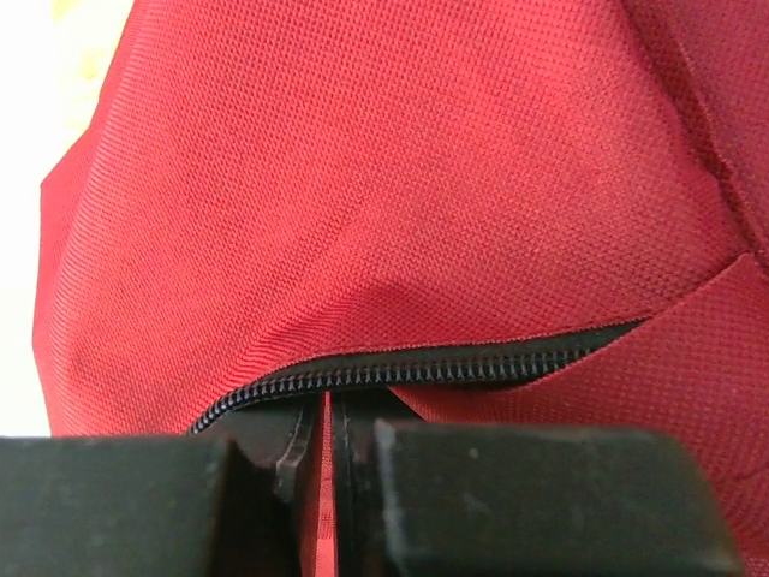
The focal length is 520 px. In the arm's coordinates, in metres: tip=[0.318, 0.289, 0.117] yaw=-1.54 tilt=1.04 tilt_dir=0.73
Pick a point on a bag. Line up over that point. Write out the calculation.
Bag: pixel (364, 179)
Going straight down, the gripper lands at: (305, 348)
Gap right in the image ≈ 0.035 m
Gap up in the image ≈ 0.046 m
Image right, in the arm's axes = (cos(yaw), sin(yaw)) = (cos(-1.54), sin(-1.54)) = (0.031, -1.000)
Image up, in the arm's axes = (-sin(yaw), cos(yaw)) = (1.000, 0.031)
Move = gap right * image right + gap up * image up = 0.035 * (0.031, -1.000) + 0.046 * (1.000, 0.031) = (0.047, -0.034) m
Goal = tip + move = (0.318, 0.289) + (0.047, -0.034) = (0.365, 0.255) m
Distance to move = sqrt(0.047^2 + (-0.034)^2) = 0.058 m
Lined up to begin with (within 0.02 m)? 0.058 >= 0.02, so no
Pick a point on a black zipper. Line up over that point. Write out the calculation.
Black zipper: pixel (506, 366)
Going straight down, the gripper lands at: (305, 348)
Gap right in the image ≈ 0.068 m
Gap up in the image ≈ 0.013 m (measured parallel to the ground, though from here the point appears below the landing spot)
Image right, in the arm's axes = (cos(yaw), sin(yaw)) = (cos(-1.54), sin(-1.54)) = (0.031, -1.000)
Image up, in the arm's axes = (-sin(yaw), cos(yaw)) = (1.000, 0.031)
Move = gap right * image right + gap up * image up = 0.068 * (0.031, -1.000) + 0.013 * (1.000, 0.031) = (0.015, -0.068) m
Goal = tip + move = (0.318, 0.289) + (0.015, -0.068) = (0.333, 0.221) m
Distance to move = sqrt(0.015^2 + (-0.068)^2) = 0.070 m
Lined up to begin with (within 0.02 m)? 0.070 >= 0.02, so no
